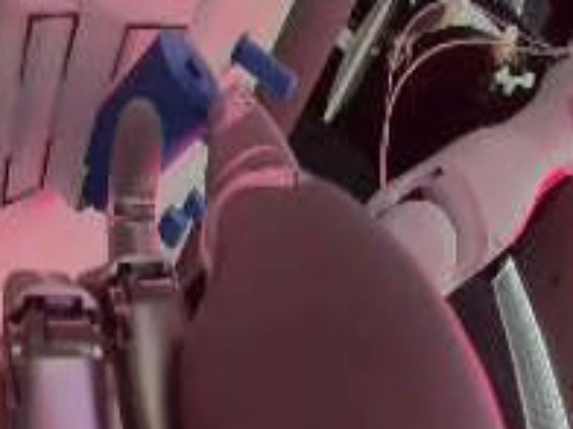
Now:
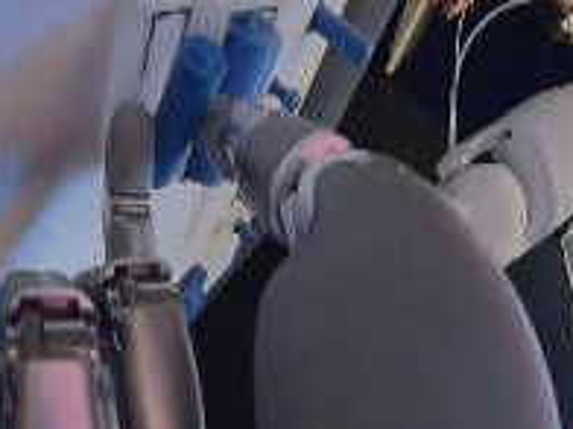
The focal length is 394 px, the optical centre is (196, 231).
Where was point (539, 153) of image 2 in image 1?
[469, 189]
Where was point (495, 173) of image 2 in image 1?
[426, 210]
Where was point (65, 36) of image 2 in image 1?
out of view
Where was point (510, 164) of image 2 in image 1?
[440, 201]
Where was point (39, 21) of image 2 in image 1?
out of view
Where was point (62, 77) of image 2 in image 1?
out of view
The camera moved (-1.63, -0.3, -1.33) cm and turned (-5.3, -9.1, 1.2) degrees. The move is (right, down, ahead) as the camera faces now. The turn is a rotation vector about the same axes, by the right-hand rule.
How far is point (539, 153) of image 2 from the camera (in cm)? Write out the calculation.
Same point in image 1: (469, 189)
Lens distortion: too large to triangulate
Depth by eye ≈ 29.2 cm
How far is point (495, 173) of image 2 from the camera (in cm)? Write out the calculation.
Same point in image 1: (426, 210)
Lens distortion: too large to triangulate
Depth by eye ≈ 30.1 cm
